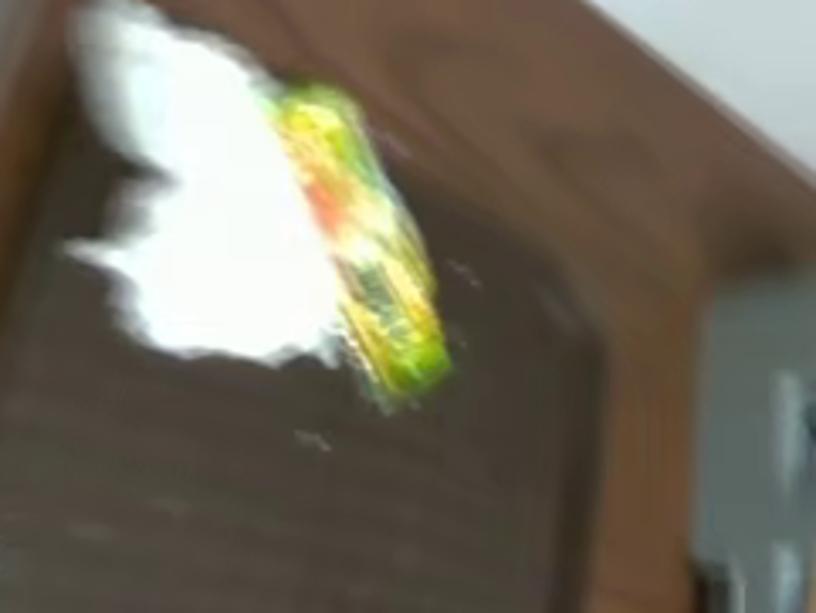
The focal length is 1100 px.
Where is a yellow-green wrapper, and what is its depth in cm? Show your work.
Location: (363, 255)
Edges: (321, 87), (416, 398)
Size in the image = √((416 − 321)² + (398 − 87)²) = 325 px
Real size ≈ 14.2 cm
Depth = focal length × real size / size in the image = 1100 × 14.2 / 325 = 48.1 cm
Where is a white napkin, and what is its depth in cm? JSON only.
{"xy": [201, 228], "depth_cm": 42.9}
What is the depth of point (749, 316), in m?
0.64
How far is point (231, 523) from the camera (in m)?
0.42
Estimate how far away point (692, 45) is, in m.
0.68
